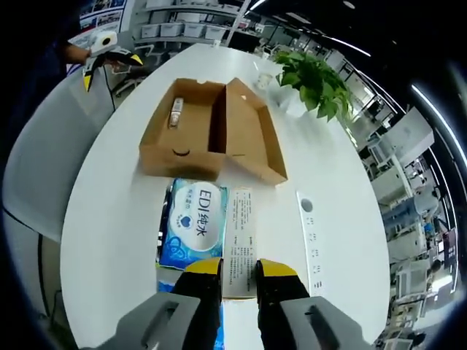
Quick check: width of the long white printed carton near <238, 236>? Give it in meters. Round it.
Around 0.03 meters.

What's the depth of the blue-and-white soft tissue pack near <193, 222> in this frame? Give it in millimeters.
Around 206 millimeters.

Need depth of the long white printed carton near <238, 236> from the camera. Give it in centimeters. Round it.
Around 13 centimeters.

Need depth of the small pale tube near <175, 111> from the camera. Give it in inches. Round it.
Around 14 inches.

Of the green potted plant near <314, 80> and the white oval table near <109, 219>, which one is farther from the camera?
The green potted plant.

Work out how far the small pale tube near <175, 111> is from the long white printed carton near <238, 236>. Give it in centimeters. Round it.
Around 37 centimeters.

